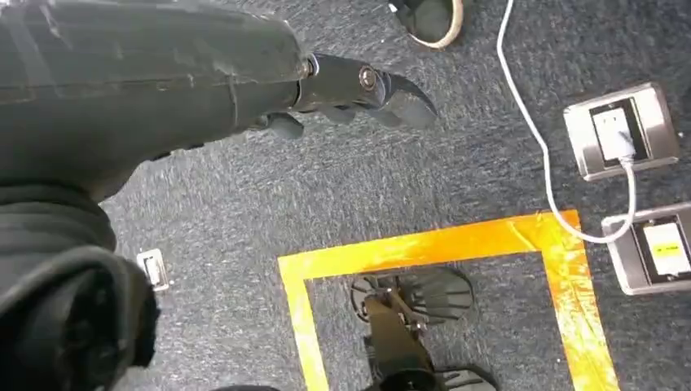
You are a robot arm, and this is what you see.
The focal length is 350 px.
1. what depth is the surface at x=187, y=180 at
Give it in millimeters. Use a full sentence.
Looking through the camera, the surface at x=187, y=180 is about 797 millimetres away.
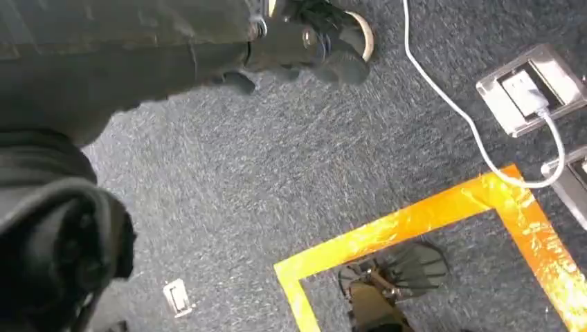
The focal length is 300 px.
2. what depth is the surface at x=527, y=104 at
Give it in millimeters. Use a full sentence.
Looking through the camera, the surface at x=527, y=104 is about 436 millimetres away.
